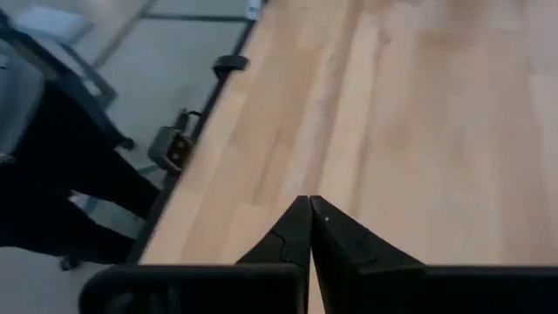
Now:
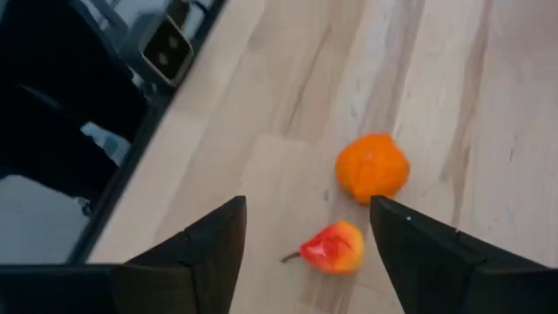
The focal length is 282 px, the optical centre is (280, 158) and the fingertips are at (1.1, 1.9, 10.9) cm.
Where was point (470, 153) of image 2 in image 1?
[359, 214]
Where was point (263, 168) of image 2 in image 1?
[241, 225]
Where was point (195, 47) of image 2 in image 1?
[193, 142]
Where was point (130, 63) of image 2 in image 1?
[155, 160]
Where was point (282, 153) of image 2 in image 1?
[252, 215]
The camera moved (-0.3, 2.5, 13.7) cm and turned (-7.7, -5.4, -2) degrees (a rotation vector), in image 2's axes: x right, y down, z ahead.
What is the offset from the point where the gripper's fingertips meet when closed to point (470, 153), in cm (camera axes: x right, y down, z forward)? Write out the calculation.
Same point in image 1: (359, 214)
Lens distortion: small
Without the rotation = (359, 214) rotated by (7.7, 5.4, 2) degrees = (385, 180)
Shift in x = 385 - 470 = -85 px
Pixels from centre = 385 - 280 = 105 px
Depth = (focal length × move right - pixels from centre × move ahead) / shift = (282 × (-0.3) - 105 × 13.7) / (-85) = (-84.6 - 1438.5) / (-85) = -1523.1 / (-85) = 17.9 cm
Right of the camera = (x - centre x) × depth / focal length = (470 - 280) × 17.9 / 282 = 12.1 cm
Down from the camera = (y - centre y) × depth / focal length = (153 - 158) × 17.9 / 282 = -0.3 cm
Offset = (right, down, depth) - fingertips = (12.1, -0.3, 17.9) - (1.1, 1.9, 10.9) = (11.0, -2.2, 7.0) cm
If I closed now, would that point be between the fingertips? no
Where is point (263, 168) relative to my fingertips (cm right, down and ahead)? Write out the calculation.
Same point in image 1: (241, 225)
Lens distortion: small
Without the rotation = (241, 225) rotated by (7.7, 5.4, 2) degrees = (267, 185)
Shift in y = 185 - 168 = 17 px
Pixels from centre = 185 - 158 = 27 px
Depth = (focal length × move down - pixels from centre × move ahead) / shift = (282 × 2.5 - 27 × 13.7) / 17 = (705 - 369.9) / 17 = 335.1 / 17 = 19.7 cm
Right of the camera = (x - centre x) × depth / focal length = (263 - 280) × 19.7 / 282 = -1.2 cm
Down from the camera = (y - centre y) × depth / focal length = (168 - 158) × 19.7 / 282 = 0.7 cm
Offset = (right, down, depth) - fingertips = (-1.2, 0.7, 19.7) - (1.1, 1.9, 10.9) = (-2.3, -1.2, 8.8) cm
If I closed now, would that point be between the fingertips? no
